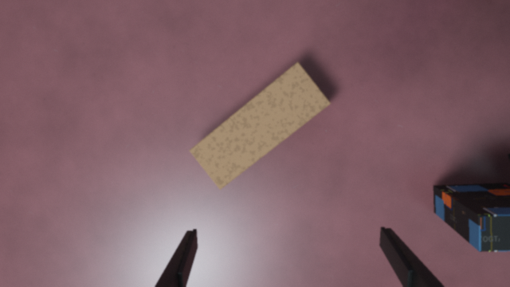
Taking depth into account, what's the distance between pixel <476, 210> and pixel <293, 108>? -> 15.0 cm
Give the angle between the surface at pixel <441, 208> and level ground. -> 90°
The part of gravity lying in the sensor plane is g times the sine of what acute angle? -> 9°
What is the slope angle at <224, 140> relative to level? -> 0°
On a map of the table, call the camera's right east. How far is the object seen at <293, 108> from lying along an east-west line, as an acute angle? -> 39°
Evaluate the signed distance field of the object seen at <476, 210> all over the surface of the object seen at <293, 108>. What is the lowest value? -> 11.3 cm
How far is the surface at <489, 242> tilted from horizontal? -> 0°
